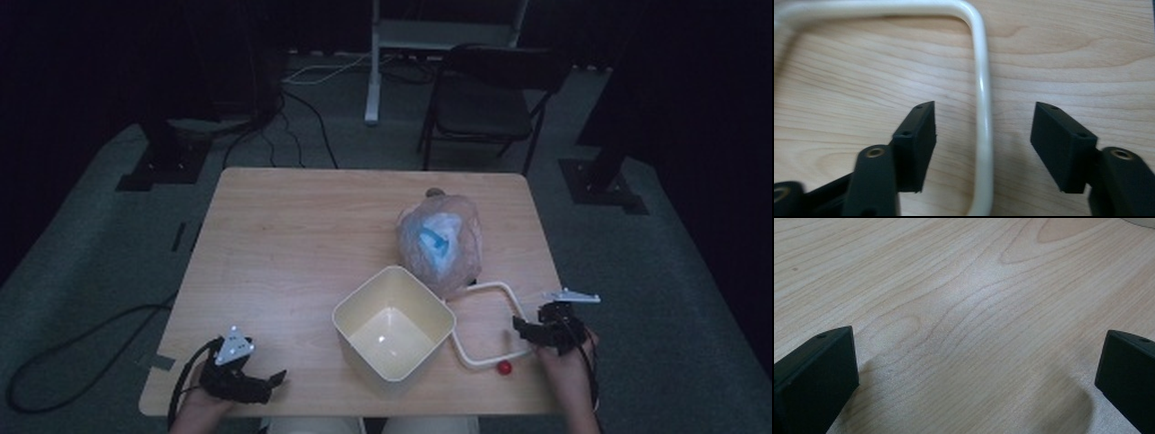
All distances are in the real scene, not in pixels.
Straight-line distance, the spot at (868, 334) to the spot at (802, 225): 3 inches.
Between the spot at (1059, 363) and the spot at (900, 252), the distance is 4 inches.
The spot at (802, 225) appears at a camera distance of 5 inches.
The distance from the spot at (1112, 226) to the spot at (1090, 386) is 4 inches.
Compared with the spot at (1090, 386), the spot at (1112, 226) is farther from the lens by 2 inches.
